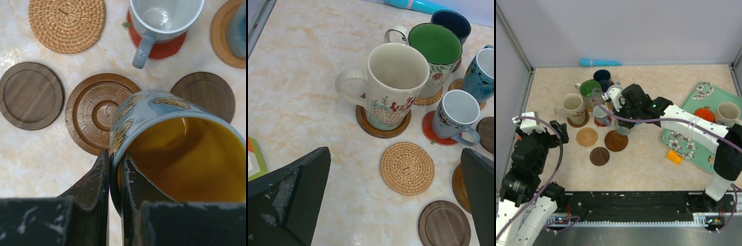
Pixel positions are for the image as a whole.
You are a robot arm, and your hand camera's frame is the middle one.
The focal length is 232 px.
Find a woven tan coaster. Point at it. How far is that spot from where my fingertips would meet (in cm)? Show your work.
Where the fingertips would meet: at (393, 154), depth ~ 14.9 cm
Woven tan coaster: at (407, 168), depth ~ 41.6 cm
Forward = object depth - fingertip depth = 41.6 - 14.9 = 26.7 cm
Right of the fingertips ~ 2.5 cm
Down from the fingertips ~ 6.0 cm
Straight-line distance = sqrt(forward**2 + right**2 + down**2) = sqrt(26.7**2 + 2.5**2 + 6.0**2) = 27.5 cm
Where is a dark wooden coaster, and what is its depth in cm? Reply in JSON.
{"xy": [443, 227], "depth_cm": 37.8}
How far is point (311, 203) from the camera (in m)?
0.12
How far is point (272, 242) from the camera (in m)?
0.08
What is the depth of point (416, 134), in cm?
45.7
